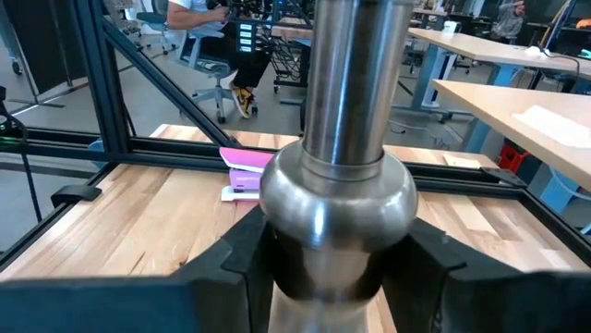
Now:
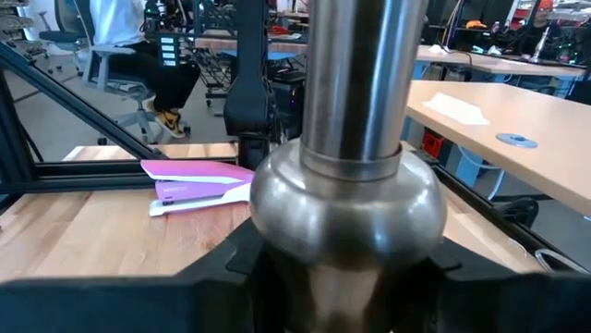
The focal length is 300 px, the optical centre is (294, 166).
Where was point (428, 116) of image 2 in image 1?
[515, 129]
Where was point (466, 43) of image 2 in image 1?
[573, 45]
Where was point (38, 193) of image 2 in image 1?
[130, 164]
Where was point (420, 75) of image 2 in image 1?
[508, 80]
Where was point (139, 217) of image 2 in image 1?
[212, 200]
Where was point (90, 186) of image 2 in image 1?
[172, 164]
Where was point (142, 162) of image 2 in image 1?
[221, 149]
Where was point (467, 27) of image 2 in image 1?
[578, 26]
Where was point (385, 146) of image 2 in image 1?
moved
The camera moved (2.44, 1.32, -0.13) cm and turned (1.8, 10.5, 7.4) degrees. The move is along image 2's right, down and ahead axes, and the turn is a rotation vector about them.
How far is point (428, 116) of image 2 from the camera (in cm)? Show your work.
Match in image 1: (515, 129)
Lens distortion: small
With the camera's turn undone = (515, 129) rotated by (-1.8, -10.5, -7.4) degrees = (434, 120)
Disparity in x = 434 − 428 = 6 px, too small to triangulate
Depth ≈ 75.4 cm
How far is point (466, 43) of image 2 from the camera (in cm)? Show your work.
Match in image 1: (573, 45)
Lens distortion: small
With the camera's turn undone = (573, 45) rotated by (-1.8, -10.5, -7.4) degrees = (468, 44)
Disparity in x = 468 − 466 = 2 px, too small to triangulate
Depth ≈ 327.9 cm
